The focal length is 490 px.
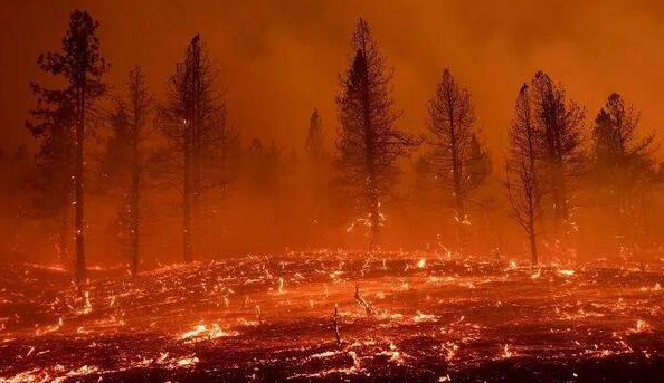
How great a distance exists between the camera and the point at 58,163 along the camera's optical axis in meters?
33.8

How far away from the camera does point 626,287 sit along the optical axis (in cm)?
1083

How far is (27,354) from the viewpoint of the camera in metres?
7.03

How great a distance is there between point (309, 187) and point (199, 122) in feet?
93.9

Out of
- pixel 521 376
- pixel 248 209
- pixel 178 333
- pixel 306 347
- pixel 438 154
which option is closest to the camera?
pixel 521 376

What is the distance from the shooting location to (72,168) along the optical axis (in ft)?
107

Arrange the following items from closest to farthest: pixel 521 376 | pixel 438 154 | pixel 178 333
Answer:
pixel 521 376 → pixel 178 333 → pixel 438 154

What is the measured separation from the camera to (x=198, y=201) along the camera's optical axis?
2835 centimetres

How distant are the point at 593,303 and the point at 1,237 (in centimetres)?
6512

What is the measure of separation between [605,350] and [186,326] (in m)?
6.41

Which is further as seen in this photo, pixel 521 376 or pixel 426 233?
pixel 426 233

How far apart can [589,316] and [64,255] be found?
32.0m

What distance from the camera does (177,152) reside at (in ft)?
92.1

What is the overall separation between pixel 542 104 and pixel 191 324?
27.6m

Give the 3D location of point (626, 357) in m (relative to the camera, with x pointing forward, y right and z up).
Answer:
(5.57, 3.33, -1.88)

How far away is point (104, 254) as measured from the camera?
48934mm

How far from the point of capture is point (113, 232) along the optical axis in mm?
42961

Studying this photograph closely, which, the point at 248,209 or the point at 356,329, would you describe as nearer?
the point at 356,329

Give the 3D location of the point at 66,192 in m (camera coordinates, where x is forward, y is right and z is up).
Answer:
(33.15, -17.81, -0.08)

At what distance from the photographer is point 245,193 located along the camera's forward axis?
173 ft

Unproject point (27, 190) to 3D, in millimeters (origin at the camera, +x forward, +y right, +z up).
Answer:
(55730, -34348, 124)

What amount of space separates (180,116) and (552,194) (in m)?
23.3

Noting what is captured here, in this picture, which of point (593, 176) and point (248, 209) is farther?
point (248, 209)
